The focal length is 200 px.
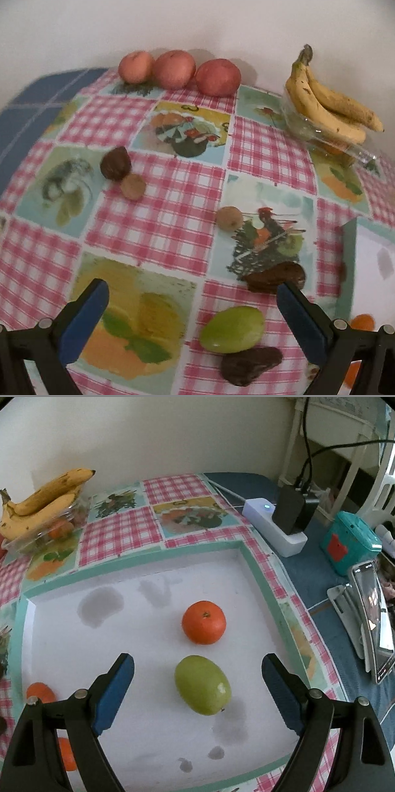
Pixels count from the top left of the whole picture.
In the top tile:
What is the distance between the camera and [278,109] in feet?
1.097

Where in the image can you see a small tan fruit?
(229, 217)

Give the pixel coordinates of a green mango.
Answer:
(232, 330)

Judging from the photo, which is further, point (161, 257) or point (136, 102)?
point (136, 102)

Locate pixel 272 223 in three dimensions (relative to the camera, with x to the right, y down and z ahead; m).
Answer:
(0.081, 0.026, 0.206)

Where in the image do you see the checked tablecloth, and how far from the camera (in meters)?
(161, 193), 0.209 meters

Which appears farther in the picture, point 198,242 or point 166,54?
point 166,54

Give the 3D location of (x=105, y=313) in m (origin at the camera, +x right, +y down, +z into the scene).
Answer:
(-0.080, 0.099, 0.141)

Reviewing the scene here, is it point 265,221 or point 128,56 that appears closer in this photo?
point 265,221

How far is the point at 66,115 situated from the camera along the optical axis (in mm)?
267

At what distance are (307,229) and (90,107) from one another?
362 mm

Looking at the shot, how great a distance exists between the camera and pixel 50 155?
0.224 m

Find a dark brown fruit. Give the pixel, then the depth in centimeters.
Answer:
(250, 364), 10.6 centimeters

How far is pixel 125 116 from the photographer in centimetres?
26.7

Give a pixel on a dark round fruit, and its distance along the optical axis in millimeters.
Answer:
(116, 168), 193 millimeters

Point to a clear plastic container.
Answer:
[338, 148]

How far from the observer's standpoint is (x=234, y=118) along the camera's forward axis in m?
0.292

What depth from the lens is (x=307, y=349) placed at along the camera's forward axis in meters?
0.059

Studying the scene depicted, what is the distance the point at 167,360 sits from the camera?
0.414ft

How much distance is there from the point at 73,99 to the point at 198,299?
15.15 inches

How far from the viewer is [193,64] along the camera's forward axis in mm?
294

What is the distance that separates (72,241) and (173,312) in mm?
121

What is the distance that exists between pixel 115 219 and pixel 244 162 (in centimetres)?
16.2
